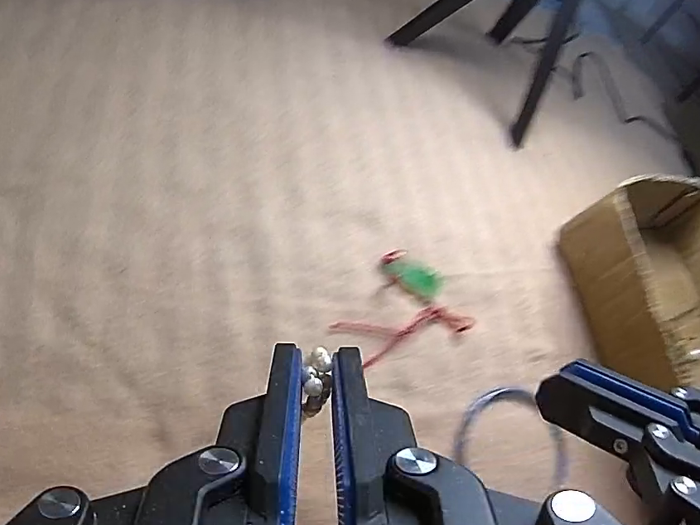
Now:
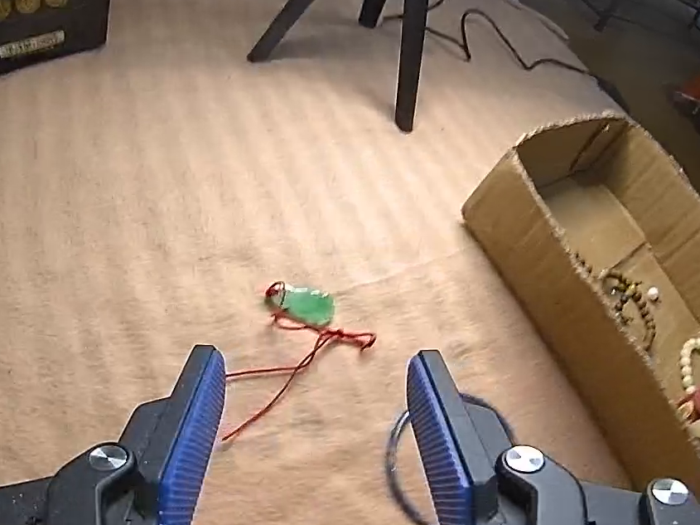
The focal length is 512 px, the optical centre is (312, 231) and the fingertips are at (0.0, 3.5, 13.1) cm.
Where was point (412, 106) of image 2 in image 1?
[526, 126]
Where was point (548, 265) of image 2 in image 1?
[625, 300]
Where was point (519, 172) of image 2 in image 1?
[620, 210]
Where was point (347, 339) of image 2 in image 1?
[443, 321]
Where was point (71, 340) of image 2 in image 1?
[194, 256]
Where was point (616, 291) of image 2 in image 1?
[666, 343]
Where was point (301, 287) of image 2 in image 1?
[415, 261]
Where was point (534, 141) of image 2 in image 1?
[636, 187]
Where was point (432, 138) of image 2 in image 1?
[540, 161]
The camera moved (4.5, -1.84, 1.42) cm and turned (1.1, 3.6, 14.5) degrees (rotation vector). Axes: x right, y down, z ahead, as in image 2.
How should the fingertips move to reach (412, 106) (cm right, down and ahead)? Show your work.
Match in image 1: (526, 126)
Lens distortion: too large to triangulate
Estimated depth: about 34.8 cm
Right of the camera: about 7.0 cm
Down from the camera: about -8.8 cm
From the fingertips = (right, down, depth) - fingertips = (7.0, -8.8, 34.8) - (0.0, 3.5, 13.1) = (7.0, -12.3, 21.7) cm
Between the fingers? no
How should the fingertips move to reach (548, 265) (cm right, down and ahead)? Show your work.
Match in image 1: (625, 300)
Lens distortion: too large to triangulate
Estimated depth: about 24.1 cm
Right of the camera: about 12.1 cm
Down from the camera: about 1.7 cm
From the fingertips = (right, down, depth) - fingertips = (12.1, 1.7, 24.1) - (0.0, 3.5, 13.1) = (12.1, -1.8, 11.0) cm
Between the fingers? no
